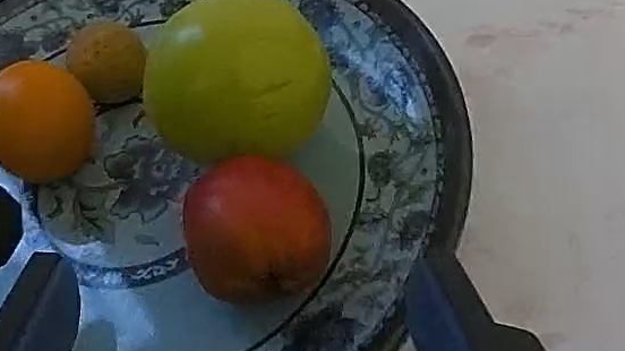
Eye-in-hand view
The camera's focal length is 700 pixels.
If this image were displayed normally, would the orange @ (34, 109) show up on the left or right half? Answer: left
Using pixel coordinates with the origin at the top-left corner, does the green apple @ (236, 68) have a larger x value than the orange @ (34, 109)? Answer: yes
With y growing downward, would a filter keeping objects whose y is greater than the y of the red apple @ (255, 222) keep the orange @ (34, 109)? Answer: no
